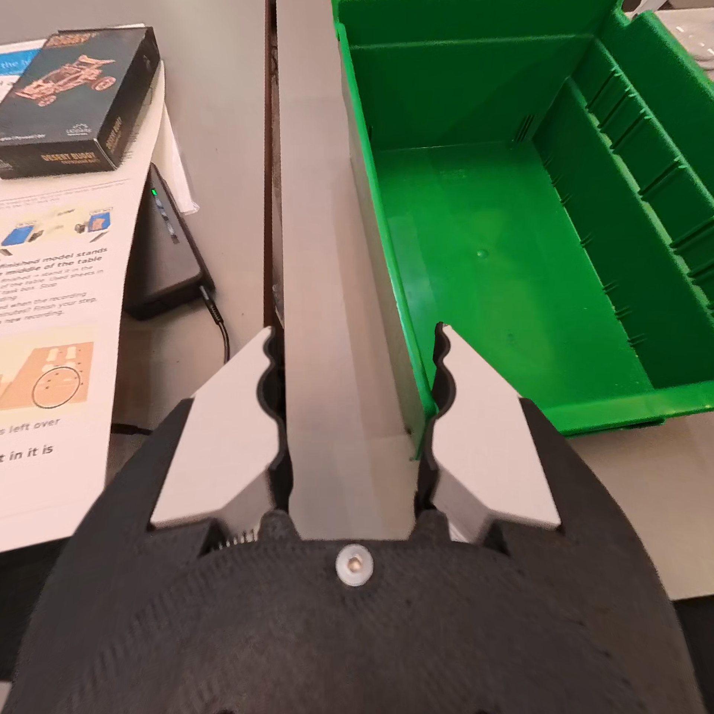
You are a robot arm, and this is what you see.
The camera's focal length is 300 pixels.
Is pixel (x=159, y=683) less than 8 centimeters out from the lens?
yep
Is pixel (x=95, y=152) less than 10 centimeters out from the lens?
nope
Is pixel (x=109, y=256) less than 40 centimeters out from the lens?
yep
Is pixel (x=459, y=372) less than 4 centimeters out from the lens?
nope
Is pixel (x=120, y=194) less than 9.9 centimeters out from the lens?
nope
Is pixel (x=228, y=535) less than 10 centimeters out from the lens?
yep
